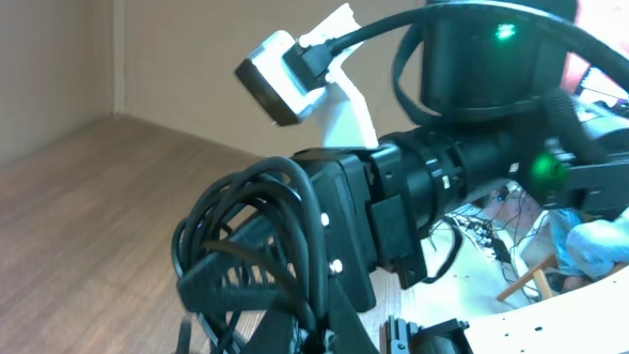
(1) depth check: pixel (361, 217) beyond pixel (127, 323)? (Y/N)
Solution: N
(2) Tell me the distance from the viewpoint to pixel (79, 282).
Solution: 49.0 cm
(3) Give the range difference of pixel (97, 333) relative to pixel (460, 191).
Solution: 24.0 cm
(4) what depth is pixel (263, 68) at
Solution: 16.6 cm
